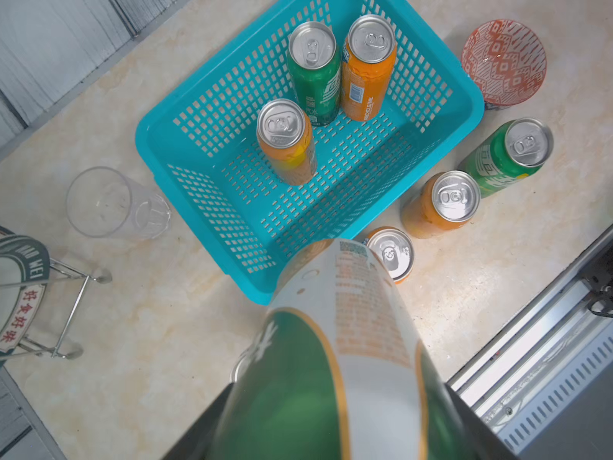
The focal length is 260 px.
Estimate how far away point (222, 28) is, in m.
0.416
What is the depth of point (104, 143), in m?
0.406
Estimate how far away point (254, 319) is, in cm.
38.6
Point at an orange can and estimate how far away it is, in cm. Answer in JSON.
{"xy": [368, 51], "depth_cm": 28.8}
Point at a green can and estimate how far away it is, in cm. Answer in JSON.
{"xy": [516, 149], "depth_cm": 28.5}
